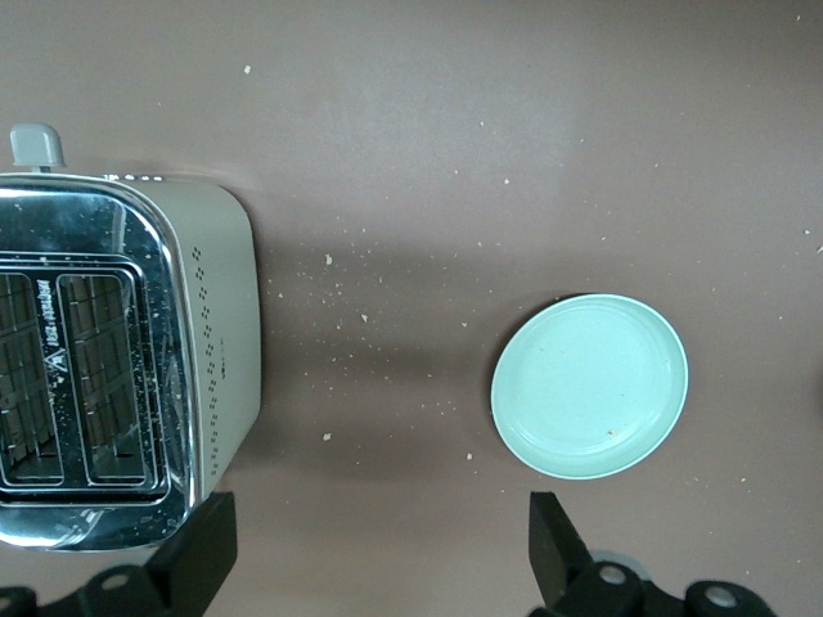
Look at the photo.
- How far off is the toaster at <130, 307> from whoever took this picture?
- 291 mm.
- With the gripper opened to 100 mm, will the blue plate at <589, 384> fit between the fingers? Reply YES or NO.
- NO.
- Estimate, in the real 3D scene, the distance from the toaster at <130, 307> to the blue plate at <589, 384>.
- The distance is about 418 mm.
- How far does the camera sit from the blue plate at <589, 384>?
- Estimated at 512 mm.
